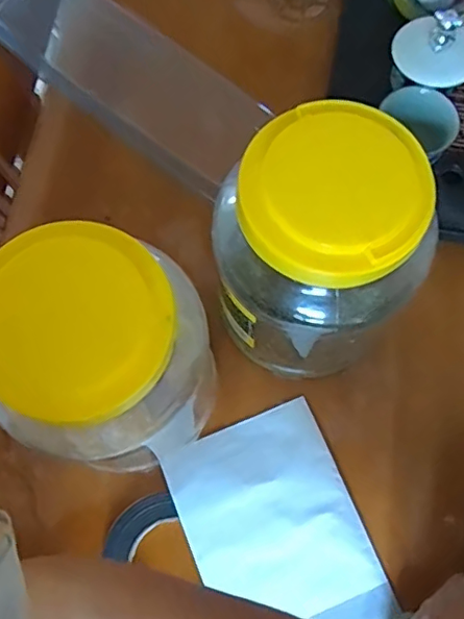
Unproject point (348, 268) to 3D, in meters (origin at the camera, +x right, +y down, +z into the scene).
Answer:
(0.070, -0.024, 0.350)

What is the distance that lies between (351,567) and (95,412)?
0.285 metres

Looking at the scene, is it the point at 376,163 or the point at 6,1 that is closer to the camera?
the point at 376,163

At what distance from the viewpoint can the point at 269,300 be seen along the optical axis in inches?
16.35

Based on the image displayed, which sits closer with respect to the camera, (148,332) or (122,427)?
(148,332)

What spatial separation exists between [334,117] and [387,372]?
265 mm

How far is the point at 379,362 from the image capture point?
0.550m

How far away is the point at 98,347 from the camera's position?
12.81 inches

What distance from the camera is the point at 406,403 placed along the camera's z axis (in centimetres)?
52.9

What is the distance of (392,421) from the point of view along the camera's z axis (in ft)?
1.710

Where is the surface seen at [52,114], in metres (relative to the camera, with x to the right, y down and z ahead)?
(-0.194, -0.211, 0.632)

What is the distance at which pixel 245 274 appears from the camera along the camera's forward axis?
0.412 meters

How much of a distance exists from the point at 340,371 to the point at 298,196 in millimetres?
232

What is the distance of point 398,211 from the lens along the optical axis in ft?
1.148

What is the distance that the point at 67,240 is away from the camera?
341 mm

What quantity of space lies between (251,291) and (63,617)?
23.4 cm

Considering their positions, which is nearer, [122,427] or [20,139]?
[122,427]

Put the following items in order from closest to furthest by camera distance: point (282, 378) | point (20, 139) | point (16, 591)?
point (16, 591) → point (282, 378) → point (20, 139)

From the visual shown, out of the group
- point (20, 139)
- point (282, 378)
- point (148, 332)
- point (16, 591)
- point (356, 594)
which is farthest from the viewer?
point (20, 139)

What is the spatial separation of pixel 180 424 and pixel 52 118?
1.199 ft

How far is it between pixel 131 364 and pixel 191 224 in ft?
0.876

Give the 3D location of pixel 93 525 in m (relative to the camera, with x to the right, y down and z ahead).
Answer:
(-0.119, 0.185, 0.492)

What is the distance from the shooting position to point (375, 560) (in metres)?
0.484
